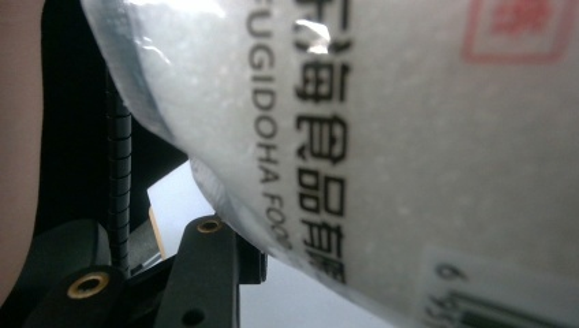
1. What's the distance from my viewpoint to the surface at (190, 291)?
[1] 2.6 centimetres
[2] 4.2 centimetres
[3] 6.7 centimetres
3
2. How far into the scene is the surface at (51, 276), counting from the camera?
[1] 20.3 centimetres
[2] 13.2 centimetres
1
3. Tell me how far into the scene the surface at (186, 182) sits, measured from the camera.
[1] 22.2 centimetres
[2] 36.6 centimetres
2
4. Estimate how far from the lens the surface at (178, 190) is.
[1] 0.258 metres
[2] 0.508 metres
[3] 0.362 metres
3
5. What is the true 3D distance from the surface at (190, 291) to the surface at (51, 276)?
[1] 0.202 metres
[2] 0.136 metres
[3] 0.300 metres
1
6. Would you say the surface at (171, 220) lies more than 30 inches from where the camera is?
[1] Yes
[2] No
2
